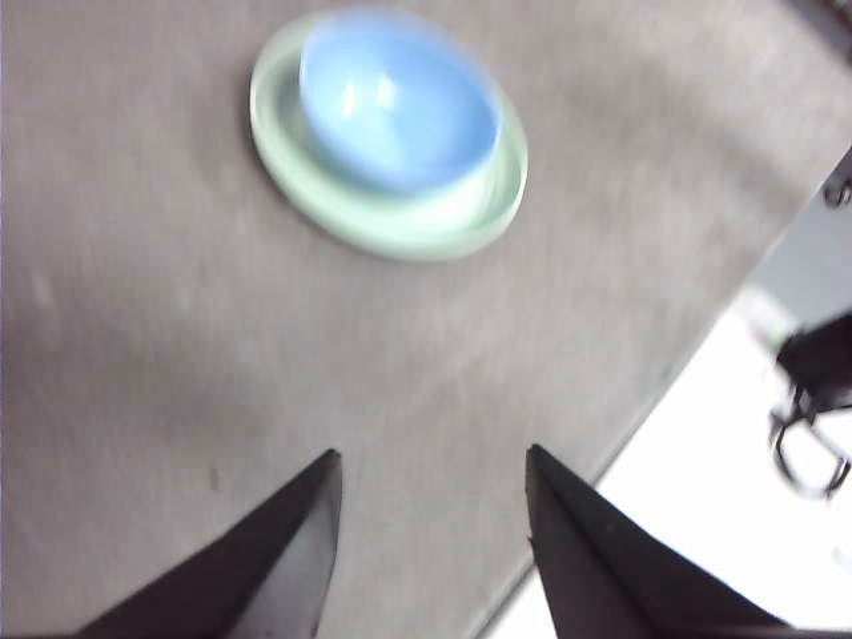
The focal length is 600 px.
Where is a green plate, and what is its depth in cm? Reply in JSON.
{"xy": [447, 222], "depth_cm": 43.3}
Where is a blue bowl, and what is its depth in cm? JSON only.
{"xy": [404, 112], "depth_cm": 45.5}
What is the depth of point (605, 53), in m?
0.596
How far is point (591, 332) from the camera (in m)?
0.444
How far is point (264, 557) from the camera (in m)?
0.082
